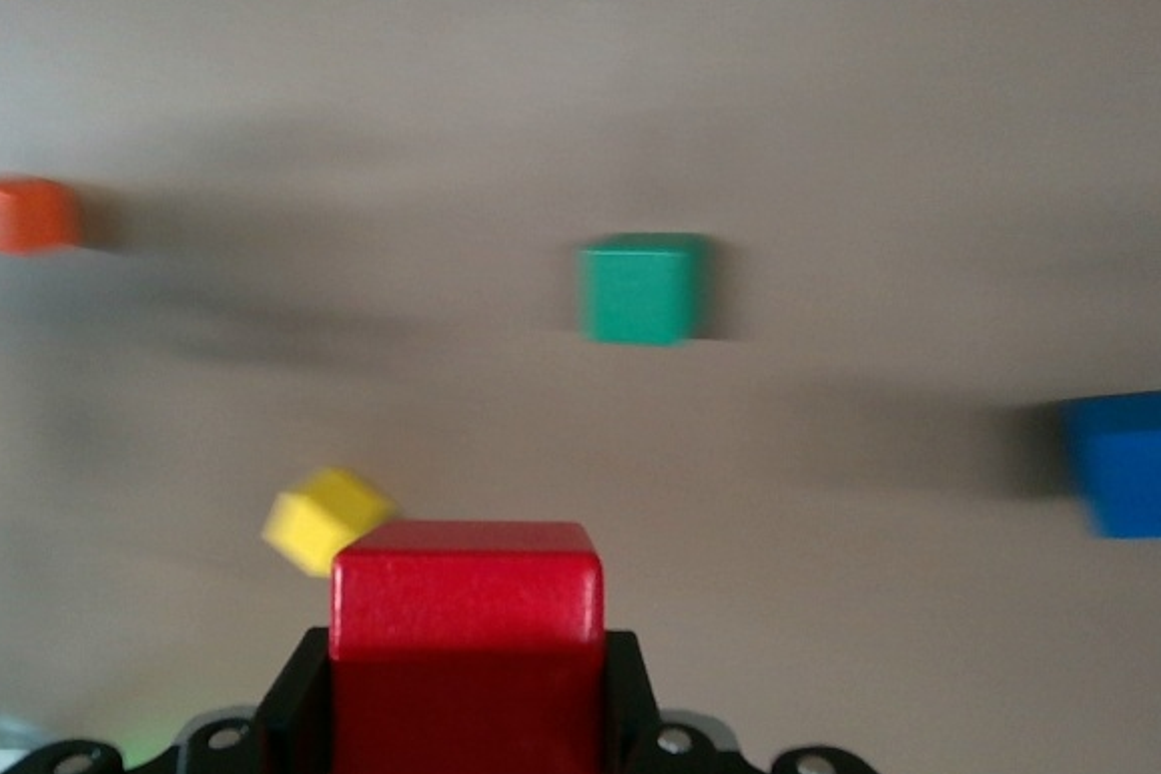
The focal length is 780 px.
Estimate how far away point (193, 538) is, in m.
0.664
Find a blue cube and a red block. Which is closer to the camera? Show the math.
Blue cube: at (1115, 462), depth ≈ 32.3 cm
Red block: at (466, 658), depth ≈ 13.8 cm
Comparison: 13.8 < 32.3
Closer: red block
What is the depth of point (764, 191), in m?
0.389
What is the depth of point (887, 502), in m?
0.413
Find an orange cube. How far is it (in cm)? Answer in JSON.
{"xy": [15, 211], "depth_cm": 56.5}
